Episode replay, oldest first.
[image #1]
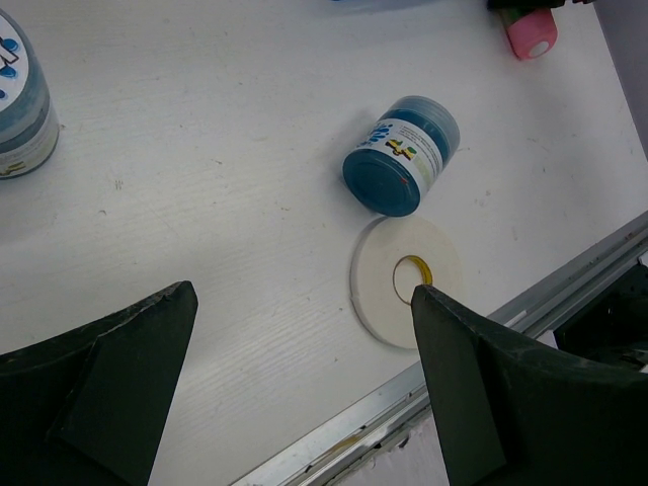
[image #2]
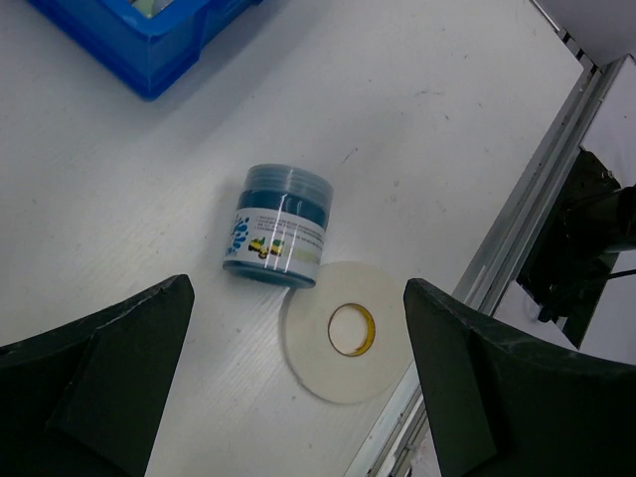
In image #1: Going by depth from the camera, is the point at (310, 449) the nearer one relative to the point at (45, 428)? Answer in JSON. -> {"value": false}
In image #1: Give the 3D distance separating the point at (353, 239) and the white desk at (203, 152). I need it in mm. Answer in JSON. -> {"value_mm": 131}
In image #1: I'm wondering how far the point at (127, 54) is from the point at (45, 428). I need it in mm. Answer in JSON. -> {"value_mm": 258}
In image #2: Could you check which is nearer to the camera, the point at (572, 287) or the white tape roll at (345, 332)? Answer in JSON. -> {"value": "white tape roll at (345, 332)"}
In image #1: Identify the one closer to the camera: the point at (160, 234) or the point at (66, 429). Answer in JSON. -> {"value": "point at (66, 429)"}
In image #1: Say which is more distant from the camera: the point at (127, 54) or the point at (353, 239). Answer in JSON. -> {"value": "point at (353, 239)"}
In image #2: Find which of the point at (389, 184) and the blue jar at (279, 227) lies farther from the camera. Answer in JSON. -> {"value": "point at (389, 184)"}
